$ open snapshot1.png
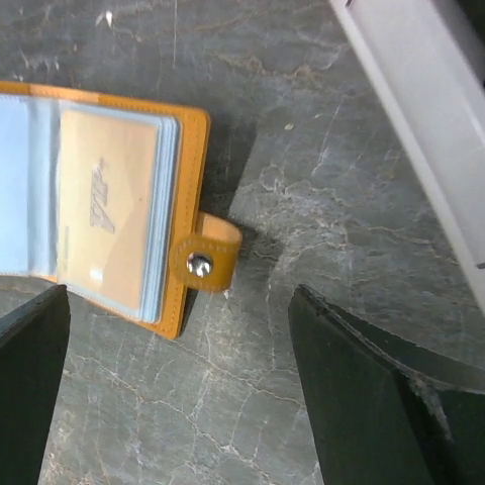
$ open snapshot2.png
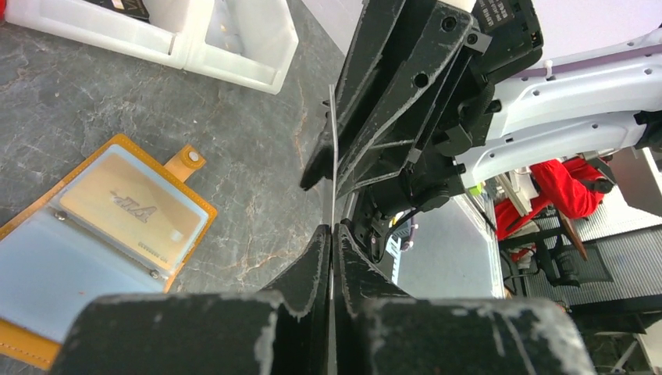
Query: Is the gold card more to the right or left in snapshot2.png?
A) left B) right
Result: A)
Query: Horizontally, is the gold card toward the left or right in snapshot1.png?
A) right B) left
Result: B)
